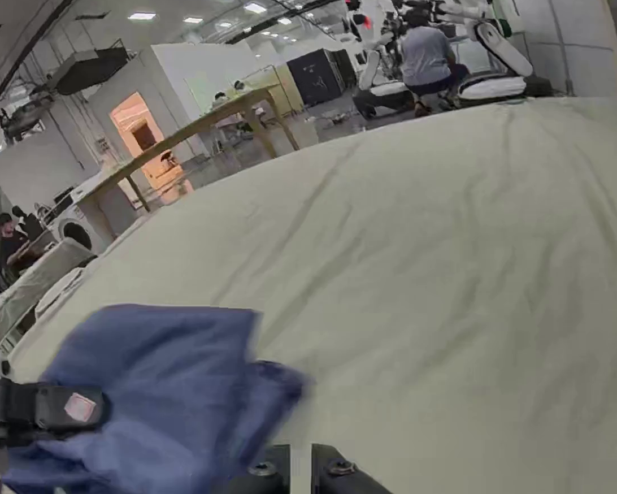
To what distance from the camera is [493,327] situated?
0.210 metres

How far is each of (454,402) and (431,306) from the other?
9.4cm

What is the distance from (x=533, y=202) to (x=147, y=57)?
7.724m

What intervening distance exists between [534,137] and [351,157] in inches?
15.94

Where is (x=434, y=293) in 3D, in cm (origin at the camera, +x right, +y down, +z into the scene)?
(11.0, 3.7, 26.6)

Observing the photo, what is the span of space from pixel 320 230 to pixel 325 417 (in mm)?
291

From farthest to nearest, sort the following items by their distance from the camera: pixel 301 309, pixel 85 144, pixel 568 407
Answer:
pixel 85 144 → pixel 301 309 → pixel 568 407

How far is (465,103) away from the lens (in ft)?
6.915

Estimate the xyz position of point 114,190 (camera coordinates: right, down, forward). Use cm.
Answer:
(-174.2, -58.7, 259.3)

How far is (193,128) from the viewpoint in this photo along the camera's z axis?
6.059ft

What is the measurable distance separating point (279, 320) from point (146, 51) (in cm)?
769.9

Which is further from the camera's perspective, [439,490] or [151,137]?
[151,137]

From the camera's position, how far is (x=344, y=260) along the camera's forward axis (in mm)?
362

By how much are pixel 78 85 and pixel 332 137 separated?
574.4 cm

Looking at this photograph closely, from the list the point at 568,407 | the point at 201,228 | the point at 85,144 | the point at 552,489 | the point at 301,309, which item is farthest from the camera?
the point at 85,144

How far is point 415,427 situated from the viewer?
0.170 meters

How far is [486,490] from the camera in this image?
0.388ft

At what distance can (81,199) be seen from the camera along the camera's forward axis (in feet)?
7.107

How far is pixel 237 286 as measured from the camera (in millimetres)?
406

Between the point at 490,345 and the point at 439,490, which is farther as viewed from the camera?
the point at 490,345

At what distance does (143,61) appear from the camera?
5759 mm

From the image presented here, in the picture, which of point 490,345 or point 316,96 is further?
point 316,96

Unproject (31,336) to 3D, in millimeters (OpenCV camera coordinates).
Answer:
(-818, 214, 687)
